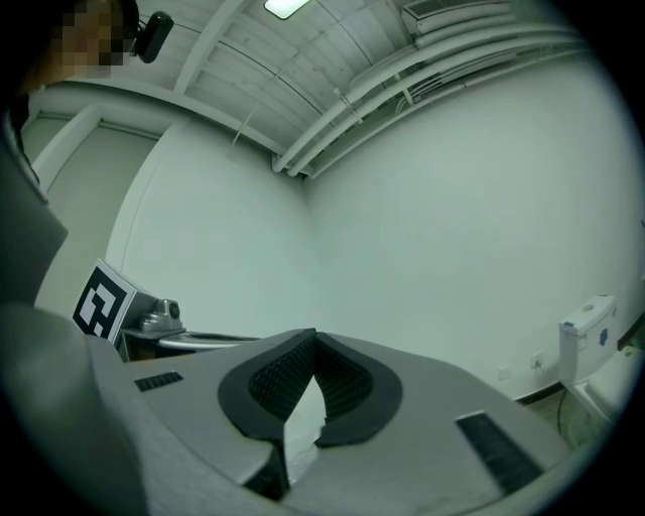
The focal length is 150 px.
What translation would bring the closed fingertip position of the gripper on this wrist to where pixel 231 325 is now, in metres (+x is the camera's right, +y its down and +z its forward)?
(-0.479, 0.311, 0.607)

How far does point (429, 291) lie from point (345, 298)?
64.1 centimetres

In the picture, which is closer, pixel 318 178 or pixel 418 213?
pixel 418 213

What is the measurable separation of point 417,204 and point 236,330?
54.10 inches

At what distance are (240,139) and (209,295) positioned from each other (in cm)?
150.7

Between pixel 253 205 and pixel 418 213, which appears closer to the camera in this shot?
pixel 418 213

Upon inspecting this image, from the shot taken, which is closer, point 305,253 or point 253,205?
point 253,205

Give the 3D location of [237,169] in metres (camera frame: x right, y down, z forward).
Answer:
(-0.701, -0.738, 1.073)

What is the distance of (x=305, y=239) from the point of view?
1.413 meters

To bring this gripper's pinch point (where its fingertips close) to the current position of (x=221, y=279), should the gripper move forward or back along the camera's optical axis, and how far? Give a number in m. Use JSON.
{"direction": "forward", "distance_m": 0.651}

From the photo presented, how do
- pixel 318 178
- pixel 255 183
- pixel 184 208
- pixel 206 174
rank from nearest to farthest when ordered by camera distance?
1. pixel 184 208
2. pixel 206 174
3. pixel 255 183
4. pixel 318 178

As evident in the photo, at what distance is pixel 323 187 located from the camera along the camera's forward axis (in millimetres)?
1532

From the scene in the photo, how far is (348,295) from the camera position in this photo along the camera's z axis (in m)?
1.208

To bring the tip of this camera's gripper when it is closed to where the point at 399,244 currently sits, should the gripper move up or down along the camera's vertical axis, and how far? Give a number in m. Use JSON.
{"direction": "up", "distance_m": 0.146}

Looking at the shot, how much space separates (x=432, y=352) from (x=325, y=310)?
86.5 cm

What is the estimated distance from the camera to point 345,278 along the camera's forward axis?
4.093 feet

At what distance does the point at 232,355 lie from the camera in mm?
61

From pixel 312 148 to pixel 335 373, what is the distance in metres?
1.573

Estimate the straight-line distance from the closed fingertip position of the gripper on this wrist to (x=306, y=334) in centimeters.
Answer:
0.9

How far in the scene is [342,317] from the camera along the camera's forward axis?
1222 mm

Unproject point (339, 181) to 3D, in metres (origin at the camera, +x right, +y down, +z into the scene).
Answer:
(0.178, -0.748, 1.397)

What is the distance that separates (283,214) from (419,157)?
1204 mm

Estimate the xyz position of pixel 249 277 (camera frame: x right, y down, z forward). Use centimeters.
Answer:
(-44.7, 12.4, 89.2)

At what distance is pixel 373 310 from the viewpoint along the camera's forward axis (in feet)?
3.453

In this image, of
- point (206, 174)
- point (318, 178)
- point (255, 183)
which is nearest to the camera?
point (206, 174)

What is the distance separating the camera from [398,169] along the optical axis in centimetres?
100.6

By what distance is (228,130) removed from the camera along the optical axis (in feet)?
3.635
